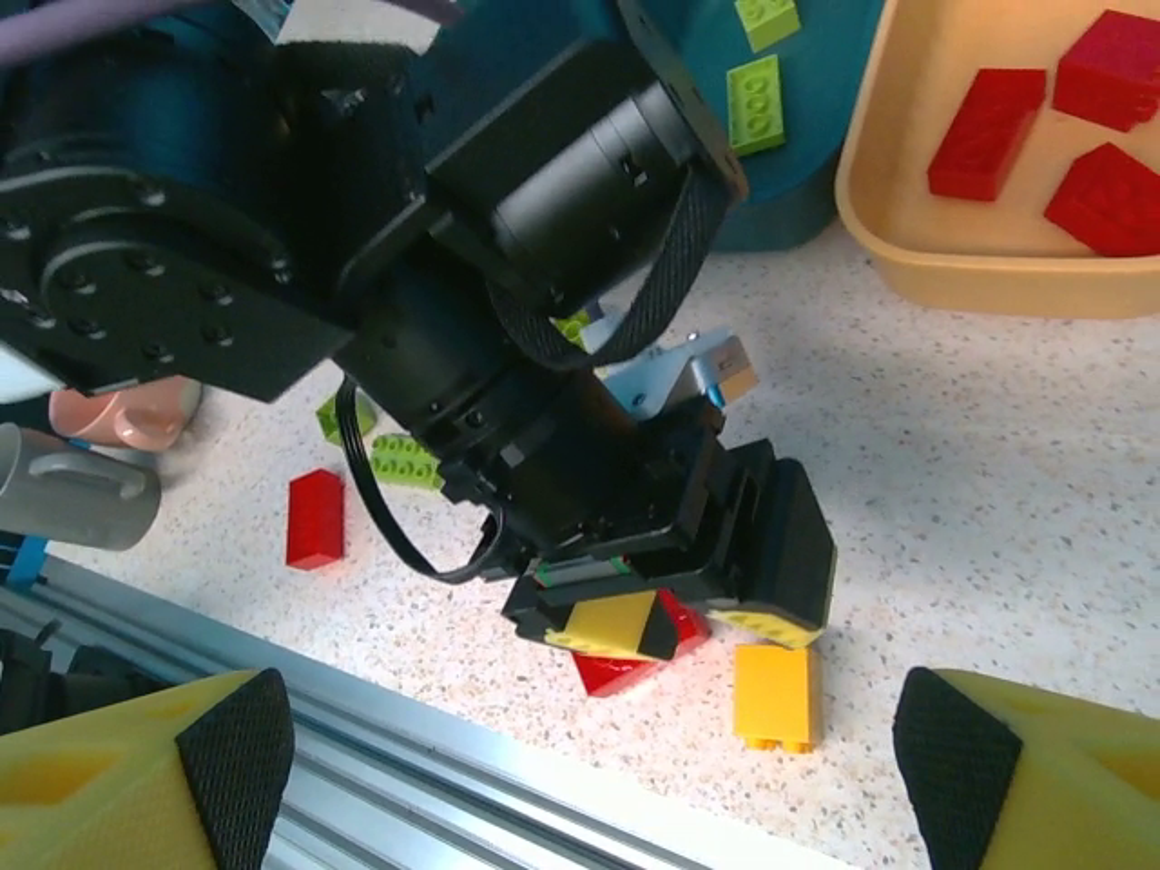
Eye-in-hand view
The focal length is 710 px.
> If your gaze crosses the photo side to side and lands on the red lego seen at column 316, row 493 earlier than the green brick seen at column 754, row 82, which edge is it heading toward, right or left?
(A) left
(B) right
(B)
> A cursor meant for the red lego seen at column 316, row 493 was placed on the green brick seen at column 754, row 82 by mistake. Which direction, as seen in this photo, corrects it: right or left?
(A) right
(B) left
(B)
